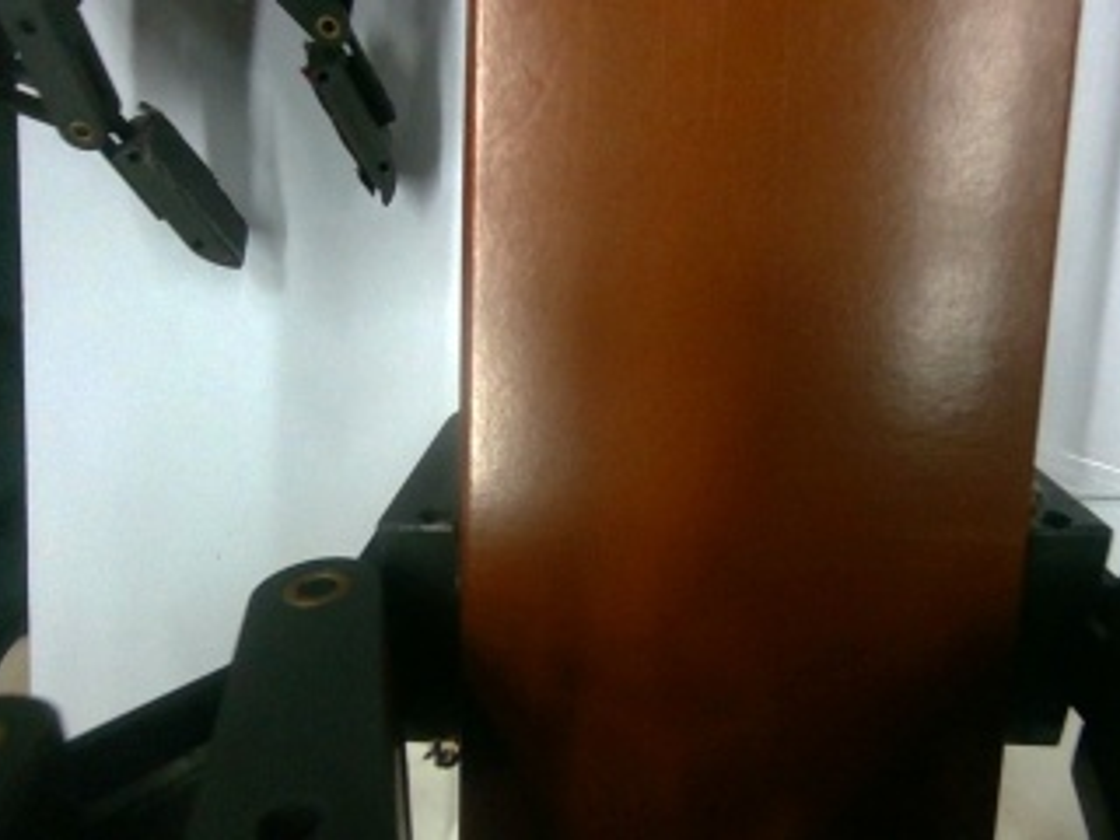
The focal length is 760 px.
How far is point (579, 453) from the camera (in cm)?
6.9
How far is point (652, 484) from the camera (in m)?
0.07
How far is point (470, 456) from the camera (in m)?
0.07
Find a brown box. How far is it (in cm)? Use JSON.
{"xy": [764, 404], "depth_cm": 6.8}
